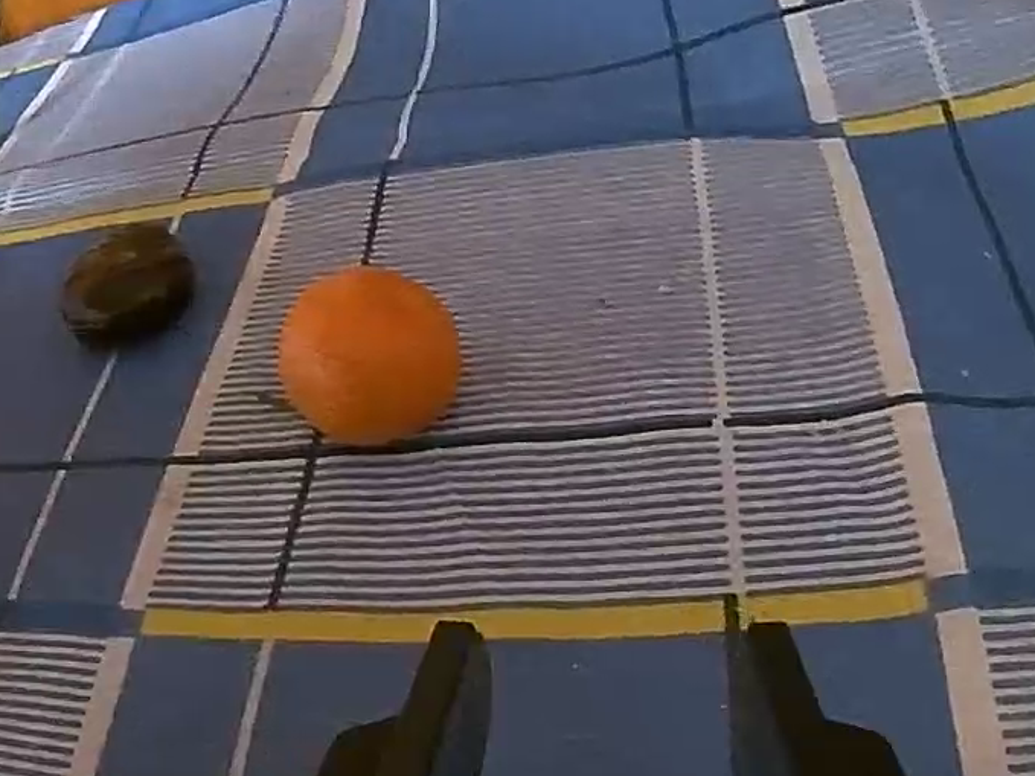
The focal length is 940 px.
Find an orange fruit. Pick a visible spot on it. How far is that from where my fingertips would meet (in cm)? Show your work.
Where the fingertips would meet: pixel (616, 656), depth ~ 12.9 cm
Orange fruit: pixel (371, 342), depth ~ 19.4 cm
Ahead = object depth - fingertip depth = 19.4 - 12.9 = 6.5 cm
Right of the fingertips ~ -5.1 cm
Down from the fingertips ~ -4.8 cm
Straight-line distance = sqrt(ahead**2 + right**2 + down**2) = sqrt(6.5**2 + (-5.1)**2 + (-4.8)**2) = 9.6 cm
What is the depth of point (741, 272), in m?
0.233
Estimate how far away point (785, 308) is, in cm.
22.2
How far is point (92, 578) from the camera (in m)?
0.195
